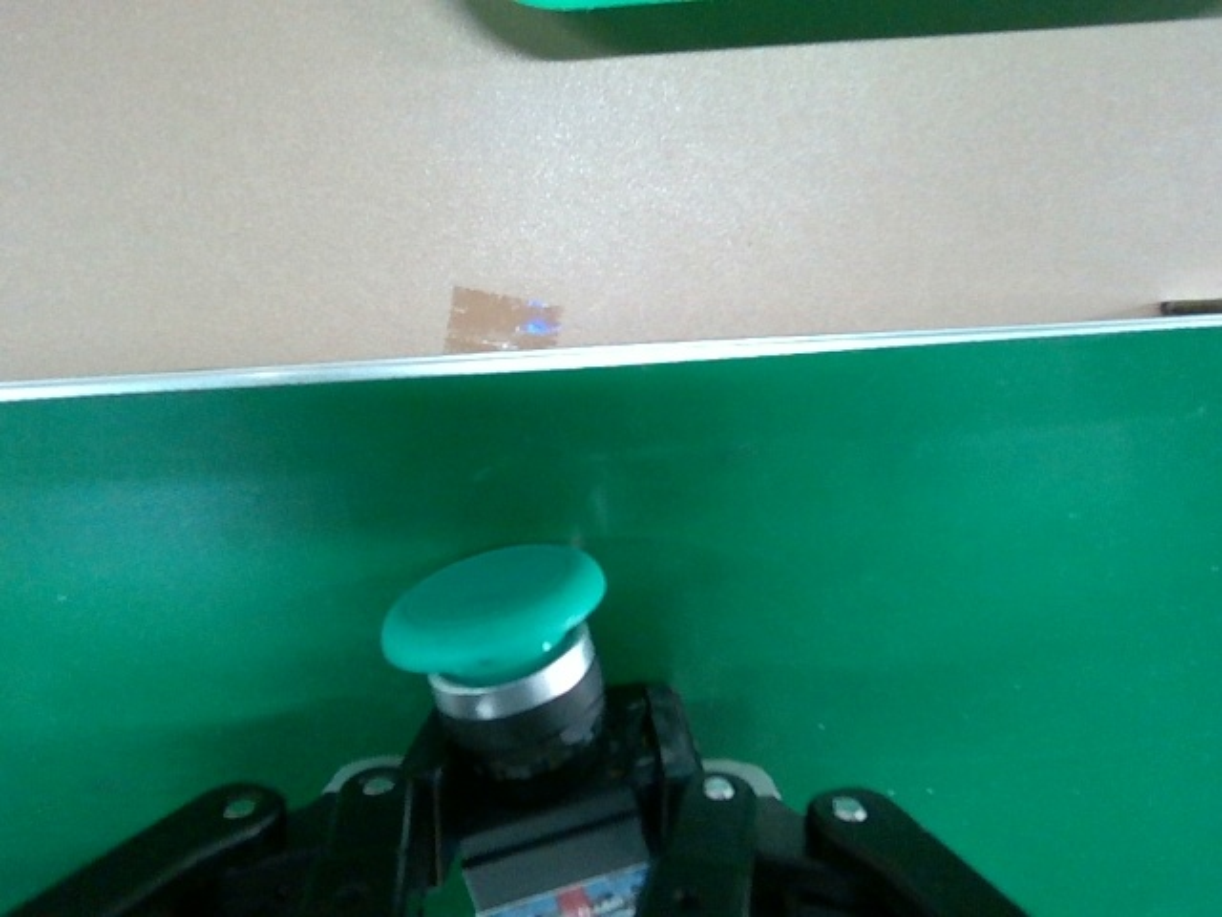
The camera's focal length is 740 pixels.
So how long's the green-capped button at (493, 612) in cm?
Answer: Measured along its longest side, the green-capped button at (493, 612) is about 3.9 centimetres.
